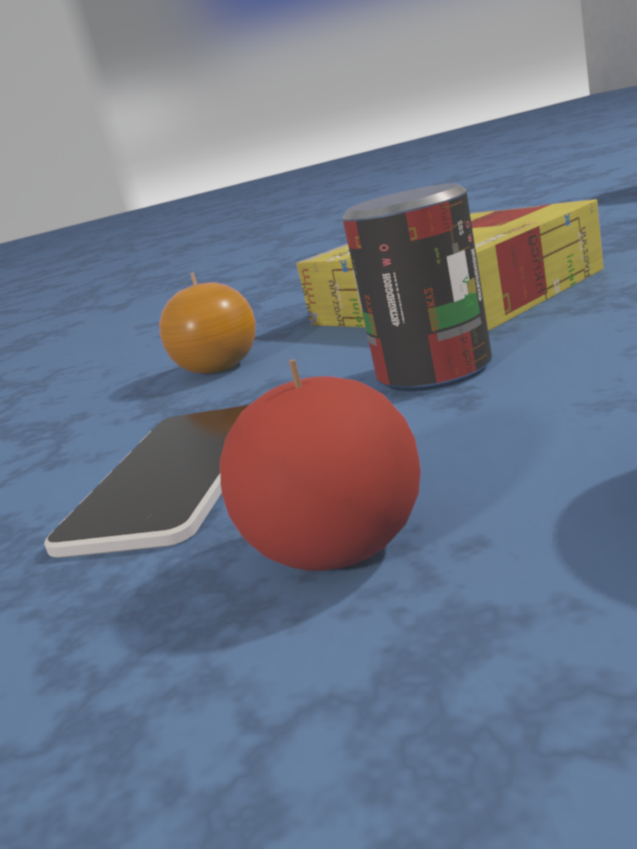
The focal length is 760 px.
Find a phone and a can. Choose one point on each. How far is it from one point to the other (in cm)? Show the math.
Phone: at (152, 490), depth ~ 38.7 cm
Can: at (420, 287), depth ~ 42.9 cm
Gap in the image plane ~ 18.0 cm
Depth gap = 42.9 - 38.7 = 4.2 cm
Total distance = sqrt(gap in the image plane**2 + depth gap**2) = sqrt(18.0**2 + 4.2**2) = 18.5 cm
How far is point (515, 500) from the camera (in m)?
0.310
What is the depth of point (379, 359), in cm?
46.4
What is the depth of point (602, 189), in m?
1.040
